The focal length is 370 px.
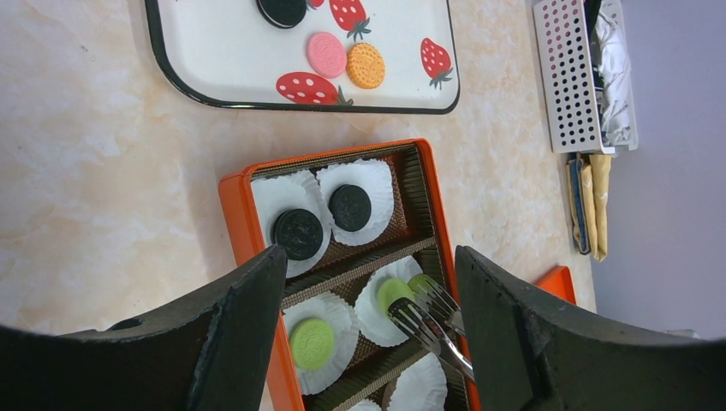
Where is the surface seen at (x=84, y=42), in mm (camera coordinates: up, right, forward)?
(112, -196, 251)

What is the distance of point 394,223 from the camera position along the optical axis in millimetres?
405

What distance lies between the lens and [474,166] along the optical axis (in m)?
0.523

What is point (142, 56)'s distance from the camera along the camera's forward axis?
273 mm

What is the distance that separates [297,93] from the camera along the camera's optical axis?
347 millimetres

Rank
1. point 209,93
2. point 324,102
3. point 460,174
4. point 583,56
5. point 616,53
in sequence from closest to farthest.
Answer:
1. point 209,93
2. point 324,102
3. point 460,174
4. point 583,56
5. point 616,53

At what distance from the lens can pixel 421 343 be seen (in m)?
0.390

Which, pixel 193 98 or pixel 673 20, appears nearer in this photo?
pixel 193 98

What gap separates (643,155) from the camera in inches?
28.61

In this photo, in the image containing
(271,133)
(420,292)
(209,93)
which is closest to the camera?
(209,93)

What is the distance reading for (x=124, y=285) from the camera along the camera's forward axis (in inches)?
10.14

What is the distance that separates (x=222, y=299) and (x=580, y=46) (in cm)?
70.3

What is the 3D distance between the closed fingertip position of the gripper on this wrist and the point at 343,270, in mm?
191

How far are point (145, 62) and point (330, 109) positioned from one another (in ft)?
0.506

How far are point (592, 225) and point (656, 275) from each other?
21.4 centimetres

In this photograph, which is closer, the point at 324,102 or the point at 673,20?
the point at 324,102

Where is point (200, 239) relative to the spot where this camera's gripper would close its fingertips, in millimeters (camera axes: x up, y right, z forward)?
(-7, -133, 141)

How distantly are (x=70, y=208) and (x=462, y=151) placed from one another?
16.82 inches

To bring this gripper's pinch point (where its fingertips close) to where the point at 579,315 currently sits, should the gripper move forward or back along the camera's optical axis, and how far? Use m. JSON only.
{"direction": "back", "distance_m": 0.069}

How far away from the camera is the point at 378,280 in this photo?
385mm

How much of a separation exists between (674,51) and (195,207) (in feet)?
2.762

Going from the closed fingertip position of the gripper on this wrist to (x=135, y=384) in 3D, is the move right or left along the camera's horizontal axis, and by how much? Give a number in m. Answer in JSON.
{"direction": "left", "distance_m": 0.036}

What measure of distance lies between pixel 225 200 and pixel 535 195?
51.7 cm

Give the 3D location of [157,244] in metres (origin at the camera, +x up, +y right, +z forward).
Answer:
(-0.029, -0.157, 0.272)

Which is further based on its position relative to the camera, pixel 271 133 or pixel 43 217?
pixel 271 133

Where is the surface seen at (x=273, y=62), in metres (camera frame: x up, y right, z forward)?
(0.131, -0.087, 0.336)

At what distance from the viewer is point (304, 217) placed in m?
0.333
